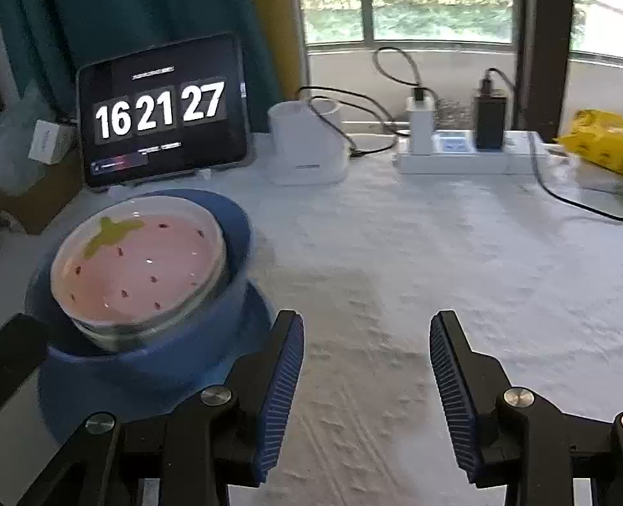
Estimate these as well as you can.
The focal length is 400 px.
How far off is the point at [589, 12] from whoever took this picture? No need to be exact. Say it as you would aloud.
one hundred forty-three centimetres
Need depth of the point at [359, 428] from the camera. No need to be exact. Say it as you would aloud.
twenty-five centimetres
Is the point at [195, 58] in front of the point at [580, 32], as seen from the camera?
yes
Estimate how far the point at [195, 58] lies from the point at [302, 146] in the physical scene. No need to be exact. Say it as you would aloud.
nineteen centimetres
Which of the point at [317, 398] and the point at [302, 146] is the camera farther from?
the point at [302, 146]
How far back from the lens is the point at [546, 364]? No need to be exact. Say it as you would aloud.
twenty-five centimetres
